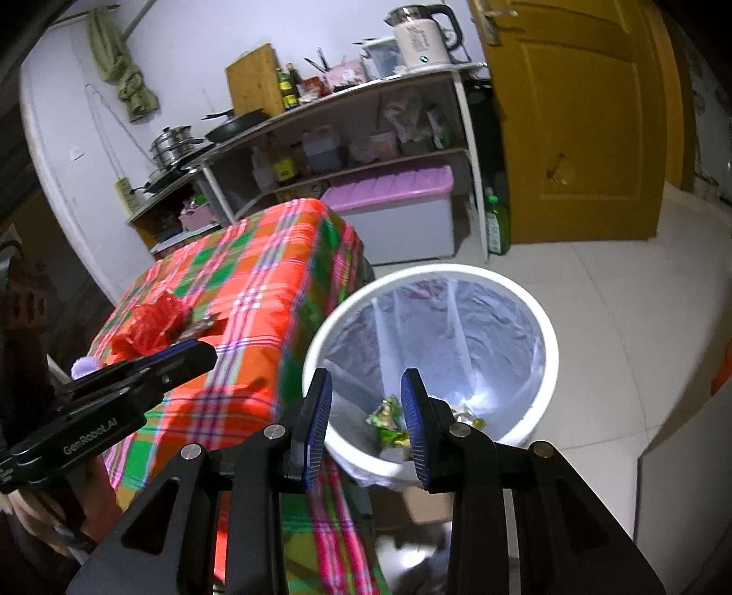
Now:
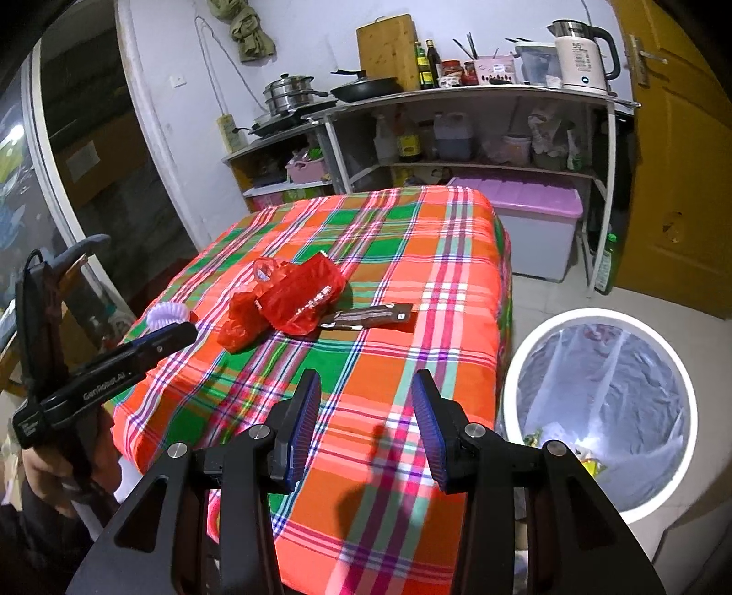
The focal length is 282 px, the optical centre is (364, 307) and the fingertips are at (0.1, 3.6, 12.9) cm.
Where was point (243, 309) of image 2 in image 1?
[122, 347]
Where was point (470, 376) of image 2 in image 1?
[252, 356]
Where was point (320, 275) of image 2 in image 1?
[168, 308]
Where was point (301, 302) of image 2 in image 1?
[158, 332]
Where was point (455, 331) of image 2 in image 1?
[248, 324]
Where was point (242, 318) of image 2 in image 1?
[124, 354]
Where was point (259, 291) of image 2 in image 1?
[129, 331]
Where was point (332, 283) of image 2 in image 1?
[177, 312]
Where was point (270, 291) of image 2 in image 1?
[135, 329]
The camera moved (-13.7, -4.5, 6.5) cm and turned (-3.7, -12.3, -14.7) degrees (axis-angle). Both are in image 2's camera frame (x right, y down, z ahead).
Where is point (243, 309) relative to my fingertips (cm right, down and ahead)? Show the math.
In image 1: (122, 347)
Lens distortion: too large to triangulate
Estimated depth ~ 26.3 cm
Right of the camera ~ -12.0 cm
Down from the camera ~ 0.2 cm
From the fingertips = (right, down, depth) - fingertips = (-12.0, 0.2, 26.3) - (0.1, 3.6, 12.9) = (-12.1, -3.4, 13.4) cm
Is that point where the fingertips would close? no
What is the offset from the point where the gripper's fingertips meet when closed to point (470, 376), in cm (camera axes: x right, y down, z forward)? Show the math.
In image 1: (252, 356)
Lens distortion: too large to triangulate
Estimated depth ~ 20.0 cm
Right of the camera ~ 8.1 cm
Down from the camera ~ 5.2 cm
From the fingertips = (right, down, depth) - fingertips = (8.1, 5.2, 20.0) - (0.1, 3.6, 12.9) = (8.0, 1.6, 7.1) cm
Is that point where the fingertips would close? no
